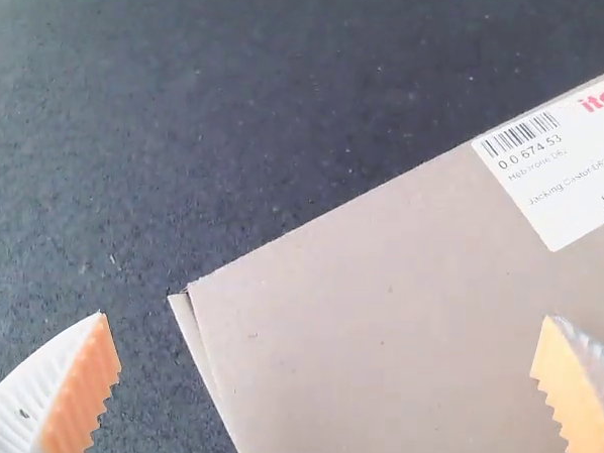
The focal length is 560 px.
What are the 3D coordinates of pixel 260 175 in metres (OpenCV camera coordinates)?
(-0.020, -0.024, 0.264)

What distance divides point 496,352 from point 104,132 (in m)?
0.242

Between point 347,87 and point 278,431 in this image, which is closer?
point 278,431

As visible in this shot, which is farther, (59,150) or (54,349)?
(59,150)

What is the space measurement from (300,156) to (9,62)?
0.247 meters

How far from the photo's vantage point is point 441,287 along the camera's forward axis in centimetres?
14.7

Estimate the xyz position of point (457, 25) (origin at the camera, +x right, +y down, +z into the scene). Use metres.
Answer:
(0.081, -0.108, 0.270)

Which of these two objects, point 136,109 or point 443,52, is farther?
point 136,109

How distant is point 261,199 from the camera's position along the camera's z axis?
0.260 m

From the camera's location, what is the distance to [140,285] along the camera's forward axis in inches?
10.18

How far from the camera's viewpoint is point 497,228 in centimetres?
14.9

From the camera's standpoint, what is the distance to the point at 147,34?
31.0 centimetres

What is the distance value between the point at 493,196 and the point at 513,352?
0.046 metres

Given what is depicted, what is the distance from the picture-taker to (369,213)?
158 millimetres

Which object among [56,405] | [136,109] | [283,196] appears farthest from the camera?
[136,109]

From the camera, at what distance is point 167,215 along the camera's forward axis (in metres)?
0.267

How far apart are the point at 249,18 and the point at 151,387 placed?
0.205 meters

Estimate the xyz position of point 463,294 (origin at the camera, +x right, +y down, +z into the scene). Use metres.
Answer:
(0.043, 0.018, 0.145)

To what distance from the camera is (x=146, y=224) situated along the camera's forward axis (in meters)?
0.268

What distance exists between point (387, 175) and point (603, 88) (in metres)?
0.114

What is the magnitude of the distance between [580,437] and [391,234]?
80 millimetres

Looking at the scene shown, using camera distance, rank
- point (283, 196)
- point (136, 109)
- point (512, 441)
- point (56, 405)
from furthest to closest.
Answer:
point (136, 109), point (283, 196), point (512, 441), point (56, 405)

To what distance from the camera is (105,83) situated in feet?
1.001
